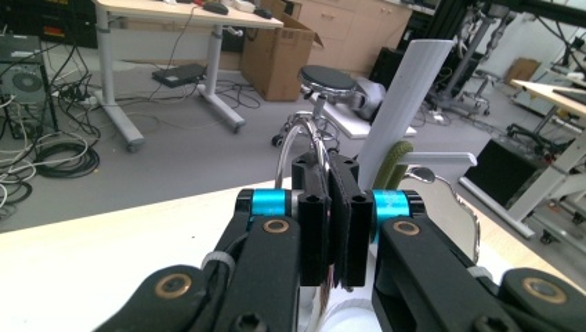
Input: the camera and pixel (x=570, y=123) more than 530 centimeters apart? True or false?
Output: False
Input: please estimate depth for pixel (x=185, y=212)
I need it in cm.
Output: 37.1 centimeters
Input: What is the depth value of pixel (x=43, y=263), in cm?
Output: 27.0 centimeters
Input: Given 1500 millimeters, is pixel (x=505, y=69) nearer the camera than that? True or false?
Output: False
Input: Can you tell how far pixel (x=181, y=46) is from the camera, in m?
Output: 1.687 meters
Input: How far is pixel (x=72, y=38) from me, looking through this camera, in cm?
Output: 207.7 centimeters
